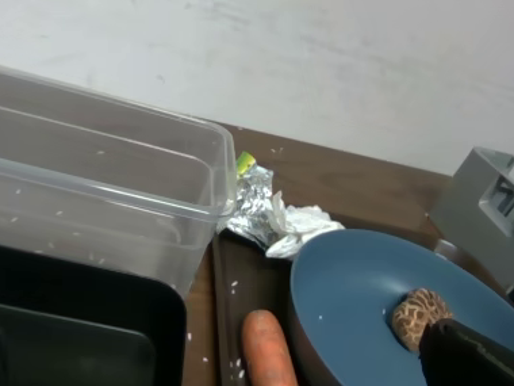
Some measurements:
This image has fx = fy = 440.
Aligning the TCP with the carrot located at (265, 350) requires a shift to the right.
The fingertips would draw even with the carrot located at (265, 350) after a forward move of 13.3 cm.
